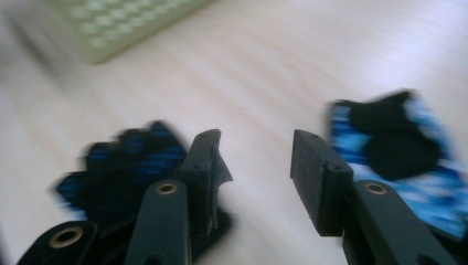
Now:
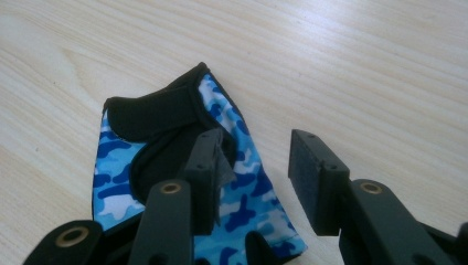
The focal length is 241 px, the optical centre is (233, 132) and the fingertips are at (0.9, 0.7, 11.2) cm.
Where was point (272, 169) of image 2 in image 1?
out of view
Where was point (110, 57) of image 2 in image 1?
[321, 73]
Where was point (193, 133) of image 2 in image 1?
[406, 136]
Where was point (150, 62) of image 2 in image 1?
[351, 81]
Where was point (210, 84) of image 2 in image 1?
[417, 104]
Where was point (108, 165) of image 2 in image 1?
[344, 142]
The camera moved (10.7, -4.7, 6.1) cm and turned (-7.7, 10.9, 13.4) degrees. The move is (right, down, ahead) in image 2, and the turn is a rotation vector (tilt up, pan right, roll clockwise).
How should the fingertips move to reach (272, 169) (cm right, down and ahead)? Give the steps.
In image 1: out of view, so can't triangulate
Depth ≈ 13.4 cm
Right of the camera = (x - centre x) × depth / focal length = (272 - 233) × 13.4 / 241 = 2.2 cm
Down from the camera = (y - centre y) × depth / focal length = (169 - 132) × 13.4 / 241 = 2.1 cm
From the fingertips = (right, down, depth) - fingertips = (2.2, 2.1, 13.4) - (0.9, 0.7, 11.2) = (1.3, 1.4, 2.2) cm
Between the fingers? no
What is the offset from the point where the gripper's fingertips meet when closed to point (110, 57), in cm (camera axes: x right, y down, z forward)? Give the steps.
In image 1: (321, 73)
Lens distortion: small
Without the rotation = (321, 73) rotated by (7.7, -10.9, -13.4) degrees = (256, 27)
Disparity in x = 256 - 110 = 146 px
Pixels from centre = 256 - 233 = 23 px
Depth = (focal length × move right - pixels from centre × move ahead) / disparity = (241 × 10.7 - 23 × 6.1) / 146 = (2578.7 - 140.3) / 146 = 2438.4 / 146 = 16.7 cm
Right of the camera = (x - centre x) × depth / focal length = (110 - 233) × 16.7 / 241 = -8.5 cm
Down from the camera = (y - centre y) × depth / focal length = (57 - 132) × 16.7 / 241 = -5.2 cm
From the fingertips = (right, down, depth) - fingertips = (-8.5, -5.2, 16.7) - (0.9, 0.7, 11.2) = (-9.4, -5.9, 5.5) cm
Between the fingers? no
